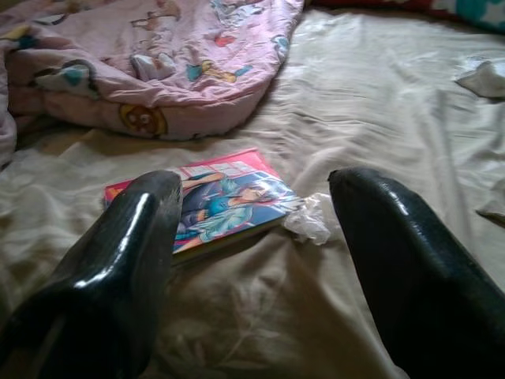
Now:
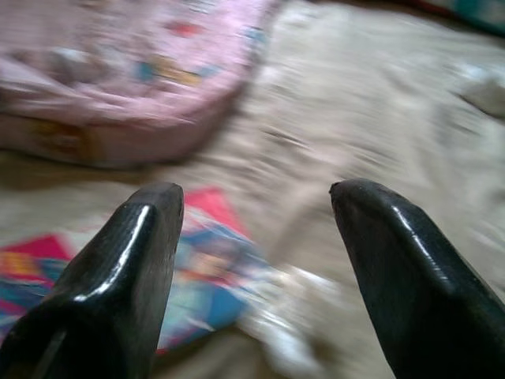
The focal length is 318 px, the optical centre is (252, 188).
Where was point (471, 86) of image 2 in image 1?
[467, 74]
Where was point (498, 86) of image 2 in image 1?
[489, 72]
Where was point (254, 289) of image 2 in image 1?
[285, 206]
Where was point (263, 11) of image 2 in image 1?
[286, 22]
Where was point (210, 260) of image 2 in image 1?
[253, 192]
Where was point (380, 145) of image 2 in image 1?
[385, 120]
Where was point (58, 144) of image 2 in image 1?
[136, 122]
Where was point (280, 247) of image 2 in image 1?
[304, 187]
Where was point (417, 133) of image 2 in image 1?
[417, 111]
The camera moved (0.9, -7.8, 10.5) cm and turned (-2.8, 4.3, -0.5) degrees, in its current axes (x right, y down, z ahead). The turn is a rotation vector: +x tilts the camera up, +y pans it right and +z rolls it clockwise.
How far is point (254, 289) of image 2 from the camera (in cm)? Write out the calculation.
Same point in image 1: (285, 206)
Lens distortion: small
Without the rotation = (285, 206) rotated by (2.8, -4.3, 0.5) degrees = (261, 191)
Parallax in y = 191 − 289 = -98 px
Pixels from centre = 191 − 188 = 3 px
Depth = (focal length × move down − pixels from centre × move ahead) / parallax = (318 × (-7.8) − 3 × 10.5) / (-98) = (-2480.4 − 31.5) / (-98) = -2511.9 / (-98) = 25.6 cm
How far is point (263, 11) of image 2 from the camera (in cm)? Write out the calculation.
Same point in image 1: (286, 22)
Lens distortion: small
Without the rotation = (286, 22) rotated by (2.8, -4.3, 0.5) degrees = (264, 3)
Parallax in y = 3 − 11 = -8 px, too small to triangulate
Depth ≈ 69.1 cm
